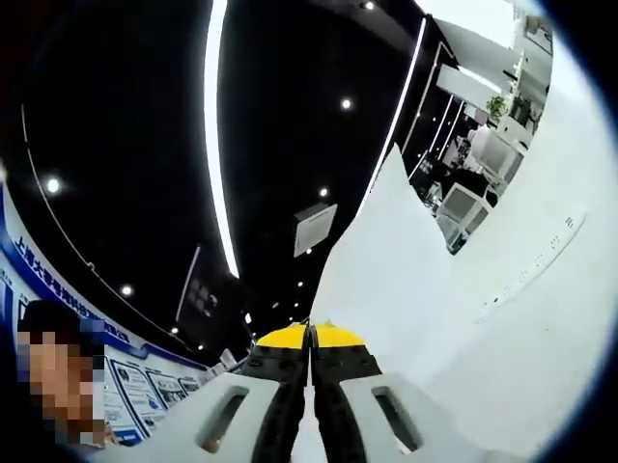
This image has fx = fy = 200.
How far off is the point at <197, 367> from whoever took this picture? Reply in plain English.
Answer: From the lens, the point at <197, 367> is about 3.69 m away.
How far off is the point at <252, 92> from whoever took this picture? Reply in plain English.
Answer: From the lens, the point at <252, 92> is about 1.65 m away.
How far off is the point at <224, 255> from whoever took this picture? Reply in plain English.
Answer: From the lens, the point at <224, 255> is about 2.60 m away.
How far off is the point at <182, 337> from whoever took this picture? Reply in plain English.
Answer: From the lens, the point at <182, 337> is about 3.37 m away.
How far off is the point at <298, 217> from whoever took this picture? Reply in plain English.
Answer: From the lens, the point at <298, 217> is about 3.42 m away.
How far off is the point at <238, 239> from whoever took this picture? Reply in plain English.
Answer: From the lens, the point at <238, 239> is about 3.01 m away.
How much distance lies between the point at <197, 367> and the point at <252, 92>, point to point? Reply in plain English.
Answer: The distance separating the point at <197, 367> and the point at <252, 92> is roughly 5.64 m.
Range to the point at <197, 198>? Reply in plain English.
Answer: The point at <197, 198> has a depth from the camera of 2.15 m.
